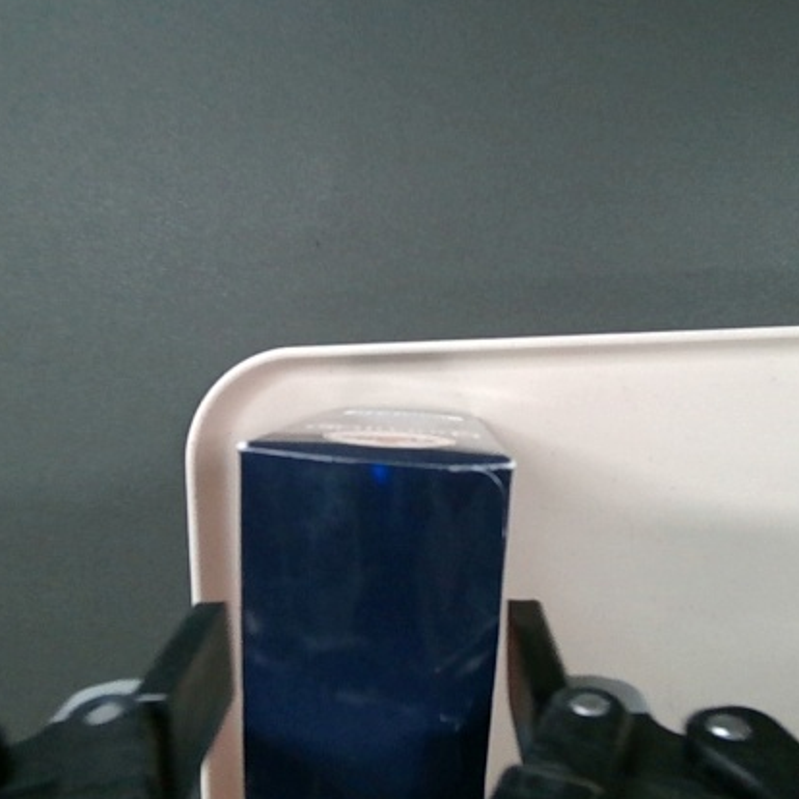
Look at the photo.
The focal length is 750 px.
### tool tip to the tray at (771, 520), distance please
A rough figure will do. Write numbers in words.
thirteen centimetres

